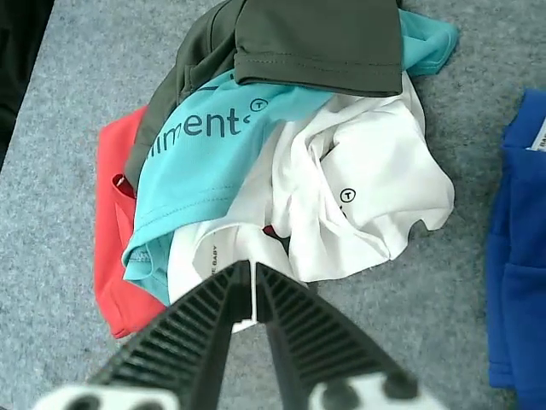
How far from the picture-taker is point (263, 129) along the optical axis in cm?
22.8

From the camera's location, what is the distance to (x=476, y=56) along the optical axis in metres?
0.291

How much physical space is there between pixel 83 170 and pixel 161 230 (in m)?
0.205

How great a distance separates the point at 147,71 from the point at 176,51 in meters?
0.034

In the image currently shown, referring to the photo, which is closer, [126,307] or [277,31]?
[277,31]

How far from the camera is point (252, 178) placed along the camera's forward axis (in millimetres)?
243

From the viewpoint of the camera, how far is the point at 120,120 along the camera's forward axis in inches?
13.63

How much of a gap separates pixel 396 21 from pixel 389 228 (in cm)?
13.4

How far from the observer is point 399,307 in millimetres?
278

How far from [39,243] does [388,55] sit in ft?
1.151

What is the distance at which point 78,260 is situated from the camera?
1.177 ft

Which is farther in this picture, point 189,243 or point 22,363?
point 22,363

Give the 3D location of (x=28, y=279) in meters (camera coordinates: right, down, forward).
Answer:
(-0.233, 0.071, 0.371)

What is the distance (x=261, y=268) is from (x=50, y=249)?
1.049ft

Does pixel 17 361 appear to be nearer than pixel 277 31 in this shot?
No

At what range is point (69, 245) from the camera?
36.4 cm

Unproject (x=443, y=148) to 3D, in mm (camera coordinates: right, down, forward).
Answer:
(128, -43, 287)

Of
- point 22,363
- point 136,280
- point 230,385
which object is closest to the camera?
point 136,280

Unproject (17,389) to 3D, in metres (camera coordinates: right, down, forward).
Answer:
(-0.236, 0.171, 0.356)

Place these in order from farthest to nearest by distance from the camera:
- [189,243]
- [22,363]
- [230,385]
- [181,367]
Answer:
[22,363] → [230,385] → [189,243] → [181,367]

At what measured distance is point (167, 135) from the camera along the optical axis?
240 mm

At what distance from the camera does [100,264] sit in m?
0.308

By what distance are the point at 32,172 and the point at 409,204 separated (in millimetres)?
359
